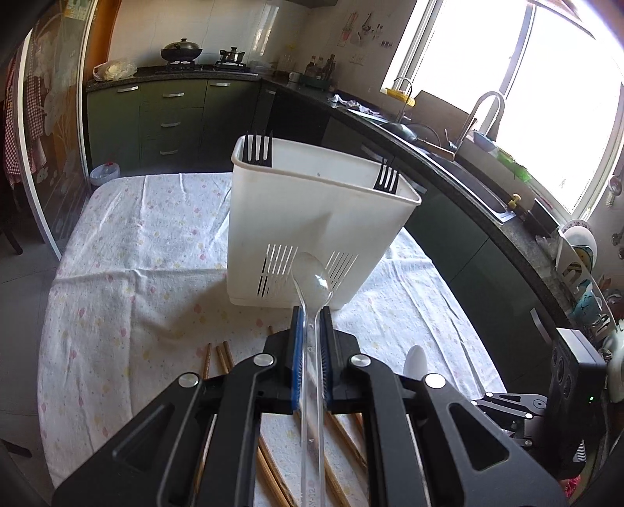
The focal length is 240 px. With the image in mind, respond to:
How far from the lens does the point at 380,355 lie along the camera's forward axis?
0.24m

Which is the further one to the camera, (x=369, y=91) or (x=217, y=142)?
(x=217, y=142)

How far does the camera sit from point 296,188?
5.69 inches

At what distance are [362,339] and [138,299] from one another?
0.817ft

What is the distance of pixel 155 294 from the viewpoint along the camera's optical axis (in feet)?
0.70

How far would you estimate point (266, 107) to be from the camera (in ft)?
4.52

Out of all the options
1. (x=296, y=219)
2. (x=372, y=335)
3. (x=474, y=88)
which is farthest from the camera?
(x=474, y=88)

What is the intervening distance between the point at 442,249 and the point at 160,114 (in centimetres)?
176.3

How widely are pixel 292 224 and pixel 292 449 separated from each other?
186mm

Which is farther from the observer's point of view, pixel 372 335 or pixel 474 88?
pixel 474 88

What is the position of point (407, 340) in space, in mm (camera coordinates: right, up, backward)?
(122, -106, -270)

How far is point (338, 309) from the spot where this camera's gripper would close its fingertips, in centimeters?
14.7

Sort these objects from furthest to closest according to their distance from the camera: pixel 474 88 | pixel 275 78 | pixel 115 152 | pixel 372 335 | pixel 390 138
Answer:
pixel 275 78, pixel 115 152, pixel 474 88, pixel 390 138, pixel 372 335

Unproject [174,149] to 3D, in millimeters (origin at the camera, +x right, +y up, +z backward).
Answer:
(-993, 782, -1438)

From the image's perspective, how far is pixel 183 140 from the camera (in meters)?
1.42

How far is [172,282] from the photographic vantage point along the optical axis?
0.23m

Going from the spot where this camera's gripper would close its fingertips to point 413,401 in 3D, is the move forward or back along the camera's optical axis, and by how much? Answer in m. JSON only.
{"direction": "back", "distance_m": 0.067}

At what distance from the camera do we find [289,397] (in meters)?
0.07

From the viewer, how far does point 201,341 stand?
20.0cm

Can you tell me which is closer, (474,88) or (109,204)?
(109,204)

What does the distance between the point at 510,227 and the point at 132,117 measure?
2045 millimetres

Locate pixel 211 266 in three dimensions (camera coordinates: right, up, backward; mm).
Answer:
(-114, -13, -263)

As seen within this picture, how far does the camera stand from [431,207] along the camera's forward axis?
0.65 metres

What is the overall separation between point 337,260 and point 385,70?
1.61m

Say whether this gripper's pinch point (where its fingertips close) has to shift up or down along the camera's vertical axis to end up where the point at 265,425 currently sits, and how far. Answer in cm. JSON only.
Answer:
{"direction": "down", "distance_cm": 10.9}

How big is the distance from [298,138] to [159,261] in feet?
3.65

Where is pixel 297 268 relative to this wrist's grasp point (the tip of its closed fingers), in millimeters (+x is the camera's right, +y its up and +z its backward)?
(-7, 27, -14)
